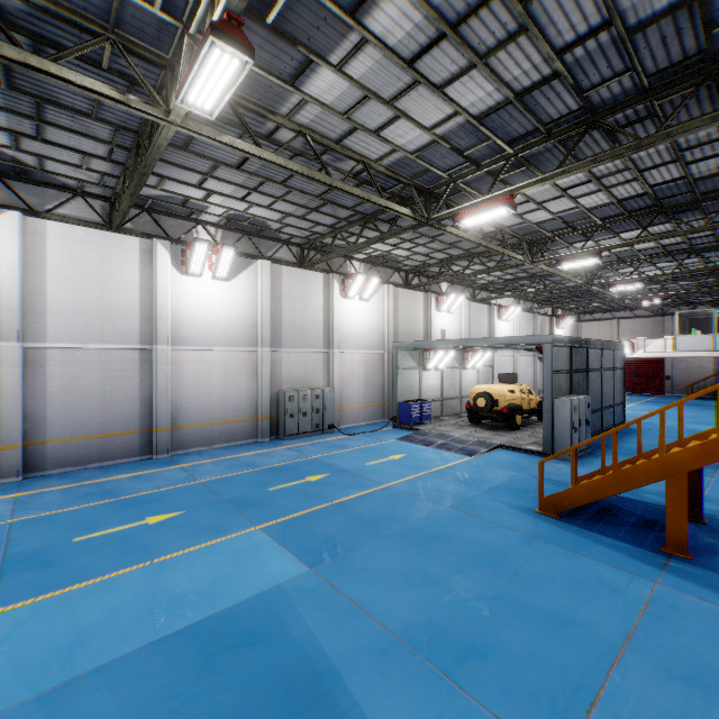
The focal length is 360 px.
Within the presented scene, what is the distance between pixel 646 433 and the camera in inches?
696

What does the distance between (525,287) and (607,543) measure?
23.8 metres

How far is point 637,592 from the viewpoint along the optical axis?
5.58 metres

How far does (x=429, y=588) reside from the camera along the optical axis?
569 cm

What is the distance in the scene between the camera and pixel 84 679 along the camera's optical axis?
4.07 meters

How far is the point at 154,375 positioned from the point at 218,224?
21.6 feet

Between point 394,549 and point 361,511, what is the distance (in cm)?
182

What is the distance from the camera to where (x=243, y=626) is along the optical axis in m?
4.88

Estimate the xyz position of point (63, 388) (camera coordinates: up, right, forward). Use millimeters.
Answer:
(-919, -9495, 11531)

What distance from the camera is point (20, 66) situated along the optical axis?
5.40 m

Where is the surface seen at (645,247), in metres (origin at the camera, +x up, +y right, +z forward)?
(5.57, 14.24, 17.91)

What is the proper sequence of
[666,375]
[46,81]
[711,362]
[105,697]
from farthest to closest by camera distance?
1. [666,375]
2. [711,362]
3. [46,81]
4. [105,697]

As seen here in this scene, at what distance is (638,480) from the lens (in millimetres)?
7094

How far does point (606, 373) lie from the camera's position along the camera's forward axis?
17.6m

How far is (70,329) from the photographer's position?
1164 centimetres

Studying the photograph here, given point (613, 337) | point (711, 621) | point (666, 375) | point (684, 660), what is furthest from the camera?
point (613, 337)

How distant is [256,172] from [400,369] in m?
11.6

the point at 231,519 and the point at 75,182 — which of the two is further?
the point at 75,182

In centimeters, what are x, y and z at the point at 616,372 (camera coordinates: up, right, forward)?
(-67, 1337, 1872)

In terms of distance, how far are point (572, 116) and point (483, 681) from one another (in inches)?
420

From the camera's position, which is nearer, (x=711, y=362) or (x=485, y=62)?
(x=485, y=62)

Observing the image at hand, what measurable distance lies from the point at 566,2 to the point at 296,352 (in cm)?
1413

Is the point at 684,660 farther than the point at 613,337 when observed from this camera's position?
No
